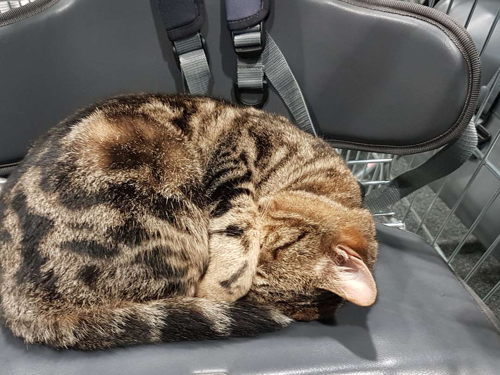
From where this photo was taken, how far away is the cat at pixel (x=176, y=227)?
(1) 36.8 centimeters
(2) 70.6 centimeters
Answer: 1
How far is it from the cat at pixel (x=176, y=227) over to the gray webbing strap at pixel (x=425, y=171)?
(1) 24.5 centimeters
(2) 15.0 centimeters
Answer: 1
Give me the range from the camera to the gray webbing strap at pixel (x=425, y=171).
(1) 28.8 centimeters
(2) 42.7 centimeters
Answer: 2
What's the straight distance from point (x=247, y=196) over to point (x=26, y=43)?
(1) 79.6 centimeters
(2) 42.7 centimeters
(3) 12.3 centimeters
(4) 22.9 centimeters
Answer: 4
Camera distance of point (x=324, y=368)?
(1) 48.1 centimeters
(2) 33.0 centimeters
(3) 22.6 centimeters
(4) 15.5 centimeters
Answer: 2
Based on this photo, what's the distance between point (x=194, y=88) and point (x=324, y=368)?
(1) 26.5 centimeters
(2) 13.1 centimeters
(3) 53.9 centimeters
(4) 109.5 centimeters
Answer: 1
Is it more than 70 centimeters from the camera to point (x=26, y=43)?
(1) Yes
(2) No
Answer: 2
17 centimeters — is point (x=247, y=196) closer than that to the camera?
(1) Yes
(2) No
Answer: 2
